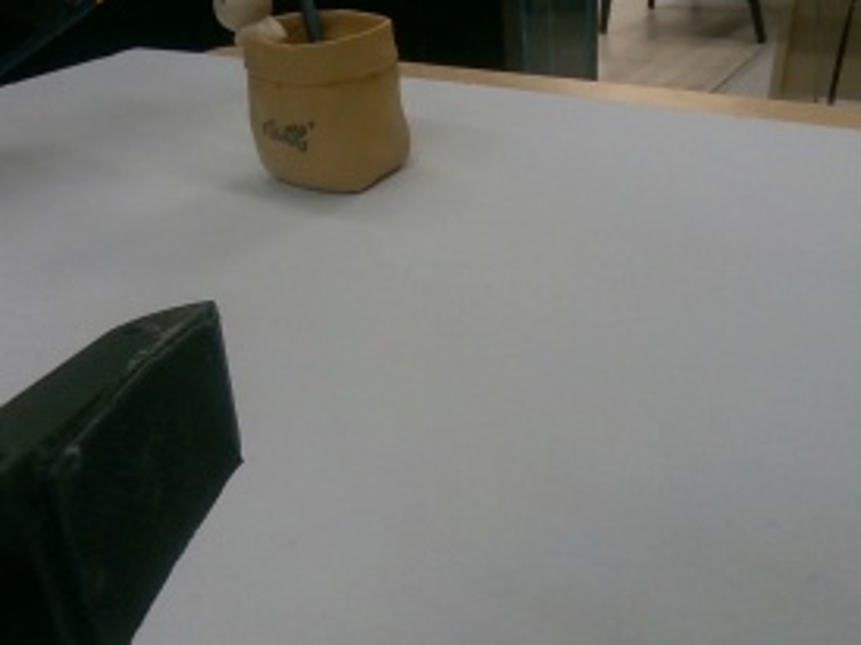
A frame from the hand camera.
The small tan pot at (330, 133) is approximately 8 centimeters in width.
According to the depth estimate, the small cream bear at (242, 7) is 33 centimeters from the camera.
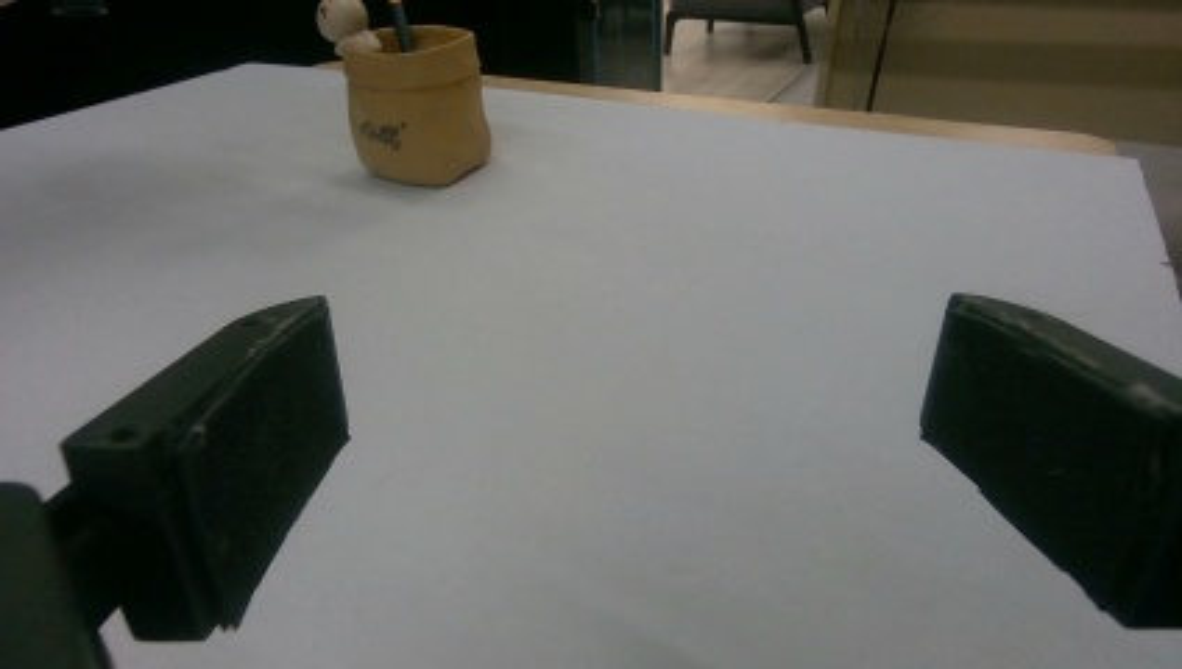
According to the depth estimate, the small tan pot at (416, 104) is 34 centimeters from the camera.
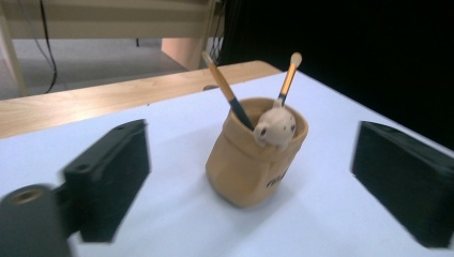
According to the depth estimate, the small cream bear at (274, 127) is 16 centimeters from the camera.
